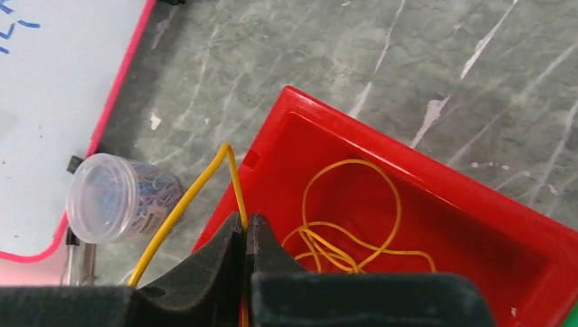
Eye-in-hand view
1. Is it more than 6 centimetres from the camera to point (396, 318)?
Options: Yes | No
No
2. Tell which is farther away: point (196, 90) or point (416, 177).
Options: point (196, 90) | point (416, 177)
point (196, 90)
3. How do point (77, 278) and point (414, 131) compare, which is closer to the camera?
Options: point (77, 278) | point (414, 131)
point (414, 131)
